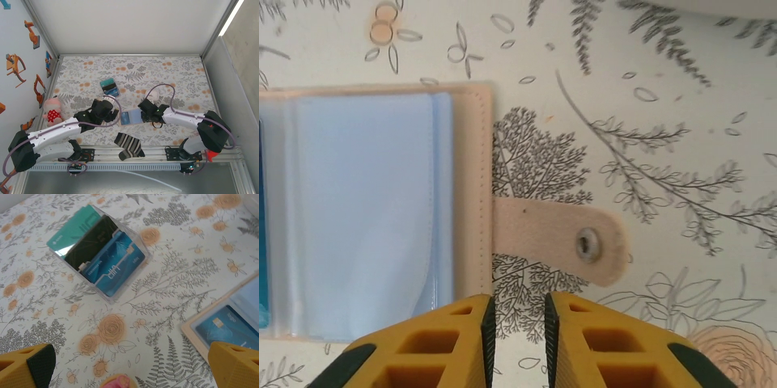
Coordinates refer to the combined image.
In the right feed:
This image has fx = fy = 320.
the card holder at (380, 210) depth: 0.122 meters.
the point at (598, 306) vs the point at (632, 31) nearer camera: The point at (598, 306).
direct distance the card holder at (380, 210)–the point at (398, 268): 0.023 meters.
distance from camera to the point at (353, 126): 0.123 meters.
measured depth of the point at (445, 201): 0.119 meters.
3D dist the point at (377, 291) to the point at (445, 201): 0.046 meters.
